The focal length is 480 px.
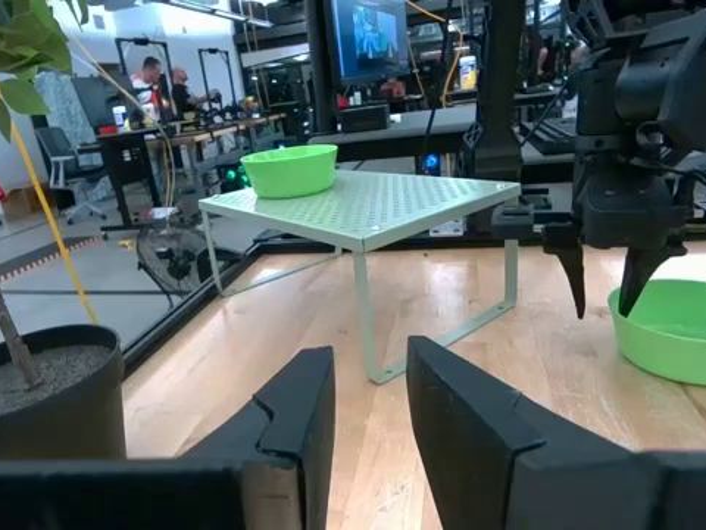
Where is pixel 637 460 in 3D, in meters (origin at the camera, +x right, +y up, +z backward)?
(0.023, -0.016, -0.039)

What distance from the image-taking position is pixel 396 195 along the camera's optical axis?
19.79 inches

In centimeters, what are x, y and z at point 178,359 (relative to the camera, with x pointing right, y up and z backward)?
(-18.9, -10.3, -50.2)

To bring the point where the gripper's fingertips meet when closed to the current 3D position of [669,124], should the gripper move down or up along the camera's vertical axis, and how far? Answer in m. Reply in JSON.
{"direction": "up", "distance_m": 0.103}

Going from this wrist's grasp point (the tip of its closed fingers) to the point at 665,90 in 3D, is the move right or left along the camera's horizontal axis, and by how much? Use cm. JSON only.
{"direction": "right", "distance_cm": 18.1}

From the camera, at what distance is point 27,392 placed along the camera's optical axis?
1.029ft

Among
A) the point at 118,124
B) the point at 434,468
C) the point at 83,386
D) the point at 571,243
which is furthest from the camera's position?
the point at 118,124

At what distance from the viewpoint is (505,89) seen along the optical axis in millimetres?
624

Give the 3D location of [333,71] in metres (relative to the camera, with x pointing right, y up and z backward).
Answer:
(-0.046, 0.432, -1.065)

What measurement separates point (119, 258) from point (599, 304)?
359.8 cm

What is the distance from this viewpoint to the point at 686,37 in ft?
0.950

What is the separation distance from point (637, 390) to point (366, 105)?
0.909m

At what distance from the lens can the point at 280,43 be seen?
4.482 meters

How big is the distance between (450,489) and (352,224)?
34.1 cm

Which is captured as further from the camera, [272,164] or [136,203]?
[136,203]

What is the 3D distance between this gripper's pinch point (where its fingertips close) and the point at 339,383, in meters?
0.329

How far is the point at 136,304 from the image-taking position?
2.603m

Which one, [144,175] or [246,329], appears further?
[144,175]

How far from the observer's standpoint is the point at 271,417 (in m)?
0.068

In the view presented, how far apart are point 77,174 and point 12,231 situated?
147.3cm

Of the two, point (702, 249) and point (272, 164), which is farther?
point (702, 249)

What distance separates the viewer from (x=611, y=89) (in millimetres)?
342

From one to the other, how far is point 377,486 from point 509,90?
517 millimetres

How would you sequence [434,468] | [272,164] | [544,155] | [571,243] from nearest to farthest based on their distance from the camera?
[434,468] → [571,243] → [272,164] → [544,155]

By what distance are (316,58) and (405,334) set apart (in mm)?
781

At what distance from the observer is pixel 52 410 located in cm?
28.5

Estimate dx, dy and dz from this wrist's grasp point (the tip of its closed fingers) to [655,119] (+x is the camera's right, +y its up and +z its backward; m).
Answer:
(0.185, 0.110, -0.198)
